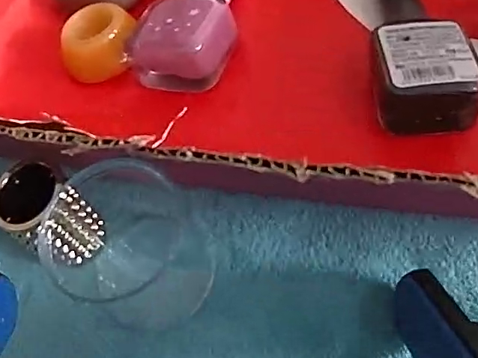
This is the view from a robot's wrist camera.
which is smaller irl, the pink polish bottle or the studded silver cylinder
Options: the studded silver cylinder | the pink polish bottle
Answer:
the studded silver cylinder
With respect to the studded silver cylinder, does the pink polish bottle appear down or up in the frame?
Options: down | up
Answer:
up
Determine if the pink polish bottle sits right or left of the studded silver cylinder in the picture.
Options: left | right
Answer:
right
